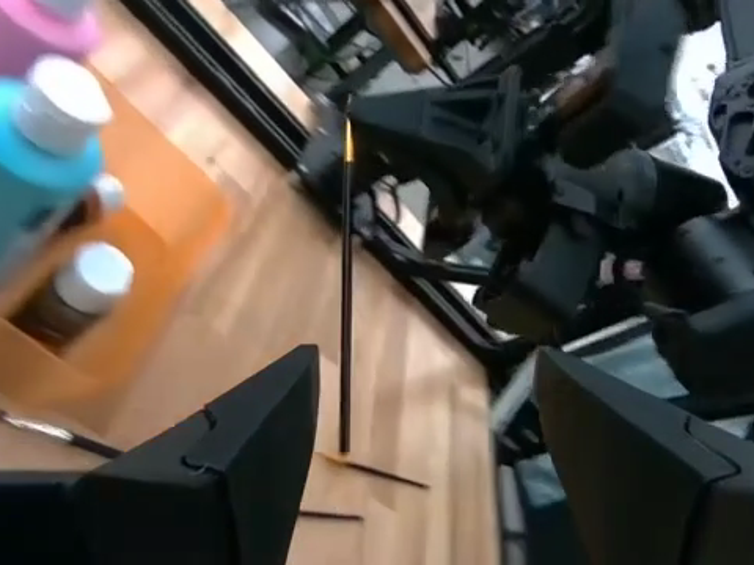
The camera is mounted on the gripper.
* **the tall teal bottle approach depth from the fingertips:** 92 mm
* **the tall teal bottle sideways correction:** 144 mm left
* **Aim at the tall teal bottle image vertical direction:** up
